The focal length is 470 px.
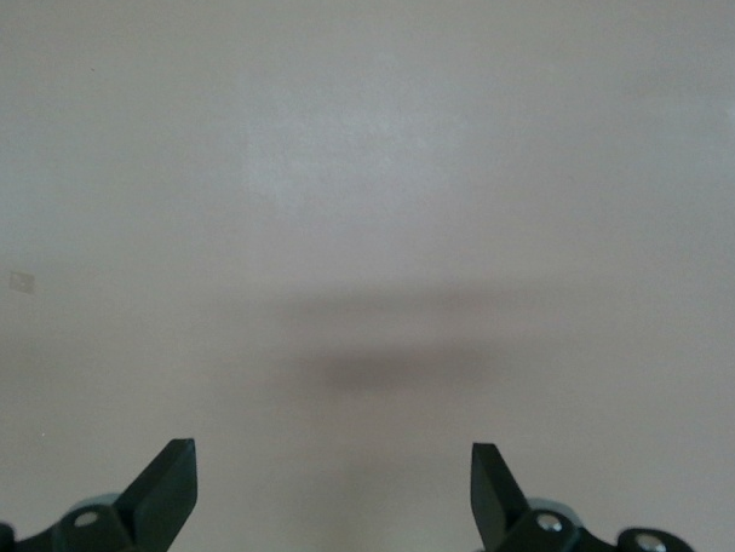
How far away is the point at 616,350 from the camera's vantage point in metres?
0.563

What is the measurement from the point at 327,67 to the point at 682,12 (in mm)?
394

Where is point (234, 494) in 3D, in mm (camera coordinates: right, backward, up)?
(-170, -593, -280)

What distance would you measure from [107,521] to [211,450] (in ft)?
1.713

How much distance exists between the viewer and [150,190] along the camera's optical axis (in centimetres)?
54.4

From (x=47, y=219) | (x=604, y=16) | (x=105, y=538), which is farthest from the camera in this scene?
(x=47, y=219)

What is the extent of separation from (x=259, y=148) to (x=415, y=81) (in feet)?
0.628

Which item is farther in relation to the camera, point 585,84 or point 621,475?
point 621,475

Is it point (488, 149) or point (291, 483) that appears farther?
point (291, 483)

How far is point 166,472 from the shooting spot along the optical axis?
12.8 cm

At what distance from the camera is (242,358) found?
57.0 centimetres

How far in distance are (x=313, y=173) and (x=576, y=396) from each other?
417 millimetres

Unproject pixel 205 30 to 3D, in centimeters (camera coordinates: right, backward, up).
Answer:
(-18.0, -52.0, 27.2)

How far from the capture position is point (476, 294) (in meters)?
0.556

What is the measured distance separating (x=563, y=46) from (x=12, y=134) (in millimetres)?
633

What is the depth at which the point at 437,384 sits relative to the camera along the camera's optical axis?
1.873ft

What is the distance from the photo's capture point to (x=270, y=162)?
53.8 cm

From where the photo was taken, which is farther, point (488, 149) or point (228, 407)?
point (228, 407)

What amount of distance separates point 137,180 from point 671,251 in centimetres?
63.0

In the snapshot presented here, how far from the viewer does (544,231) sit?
545mm

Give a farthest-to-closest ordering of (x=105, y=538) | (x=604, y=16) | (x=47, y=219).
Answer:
1. (x=47, y=219)
2. (x=604, y=16)
3. (x=105, y=538)

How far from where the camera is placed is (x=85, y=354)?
571 millimetres

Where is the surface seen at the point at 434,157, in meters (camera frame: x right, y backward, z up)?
(0.076, -0.535, 0.134)
